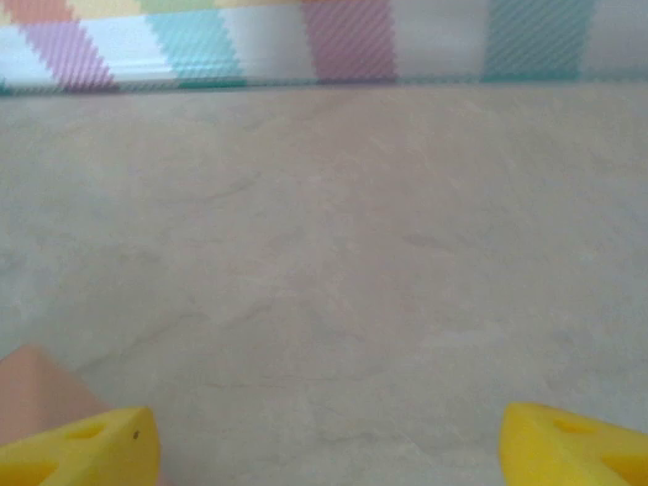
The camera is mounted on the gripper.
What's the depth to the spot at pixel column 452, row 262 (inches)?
14.5 inches.
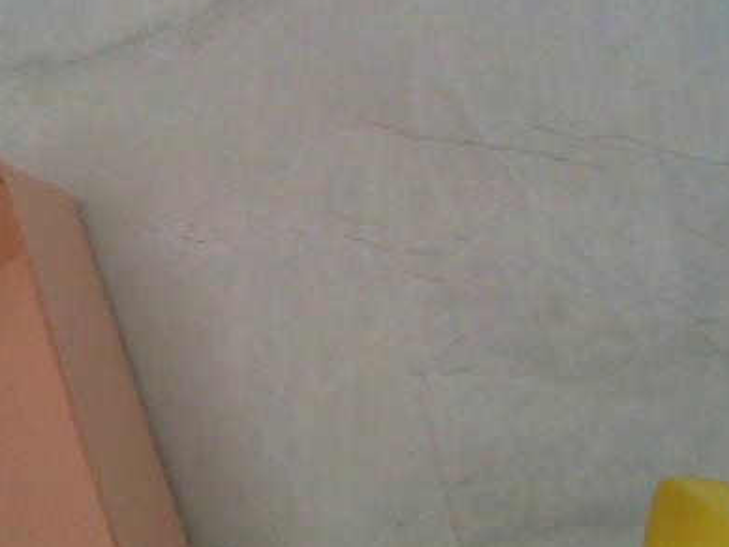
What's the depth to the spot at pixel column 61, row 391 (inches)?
8.8 inches.
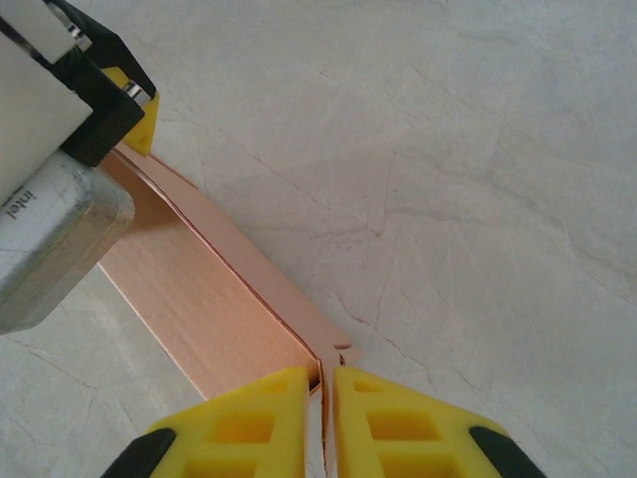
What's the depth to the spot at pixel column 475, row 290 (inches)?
9.2 inches.
